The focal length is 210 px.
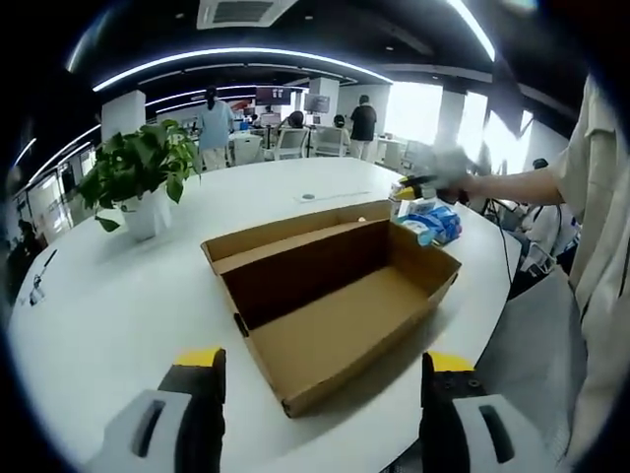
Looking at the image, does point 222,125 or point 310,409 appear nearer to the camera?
point 310,409

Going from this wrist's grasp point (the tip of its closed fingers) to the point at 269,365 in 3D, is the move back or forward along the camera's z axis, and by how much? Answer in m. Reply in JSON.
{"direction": "forward", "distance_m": 0.090}

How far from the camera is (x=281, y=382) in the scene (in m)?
0.199

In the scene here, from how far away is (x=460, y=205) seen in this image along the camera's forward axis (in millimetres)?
795

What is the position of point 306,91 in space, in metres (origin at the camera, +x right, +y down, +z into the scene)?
(-0.571, -5.151, 4.897)

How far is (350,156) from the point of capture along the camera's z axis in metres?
3.368

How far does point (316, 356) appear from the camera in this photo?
0.232 metres

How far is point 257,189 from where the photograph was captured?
66.3cm

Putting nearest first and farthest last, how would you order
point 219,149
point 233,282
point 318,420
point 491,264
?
point 318,420 → point 233,282 → point 491,264 → point 219,149

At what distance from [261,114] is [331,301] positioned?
136.19 inches

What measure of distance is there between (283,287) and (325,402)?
158 millimetres

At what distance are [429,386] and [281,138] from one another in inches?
105.13

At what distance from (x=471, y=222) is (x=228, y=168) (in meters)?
1.123

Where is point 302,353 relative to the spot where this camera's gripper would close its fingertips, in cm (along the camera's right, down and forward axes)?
(-2.5, 6.6, 10.9)

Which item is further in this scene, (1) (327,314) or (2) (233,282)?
(1) (327,314)

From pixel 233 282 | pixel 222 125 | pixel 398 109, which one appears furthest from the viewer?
pixel 398 109

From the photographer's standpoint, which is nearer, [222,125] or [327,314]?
[327,314]

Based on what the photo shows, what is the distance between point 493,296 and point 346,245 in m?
0.352

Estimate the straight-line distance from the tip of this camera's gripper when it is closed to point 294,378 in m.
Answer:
0.122

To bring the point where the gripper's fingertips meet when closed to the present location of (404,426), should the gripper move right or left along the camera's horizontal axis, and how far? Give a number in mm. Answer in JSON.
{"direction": "right", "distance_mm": 91}

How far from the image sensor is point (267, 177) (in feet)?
2.557

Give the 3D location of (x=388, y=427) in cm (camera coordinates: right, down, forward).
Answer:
(6.9, 18.6, 16.3)

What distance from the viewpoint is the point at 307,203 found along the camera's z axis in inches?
23.22

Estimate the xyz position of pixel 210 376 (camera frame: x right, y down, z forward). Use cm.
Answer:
(-5.2, 5.4, 7.2)

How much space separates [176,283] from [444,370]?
392mm

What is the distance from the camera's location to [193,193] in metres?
0.631

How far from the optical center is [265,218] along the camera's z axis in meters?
0.503
